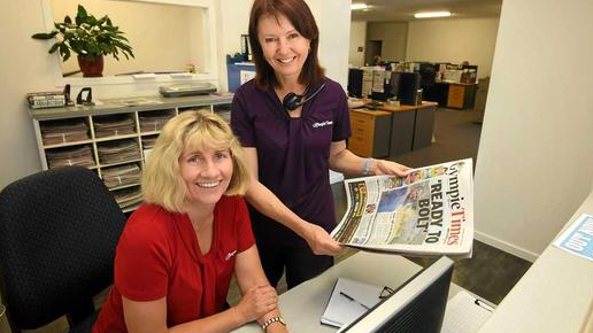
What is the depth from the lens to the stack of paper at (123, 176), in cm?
276.8
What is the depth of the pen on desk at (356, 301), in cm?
93.7
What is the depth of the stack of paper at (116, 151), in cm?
273.8
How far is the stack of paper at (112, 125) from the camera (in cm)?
268.6
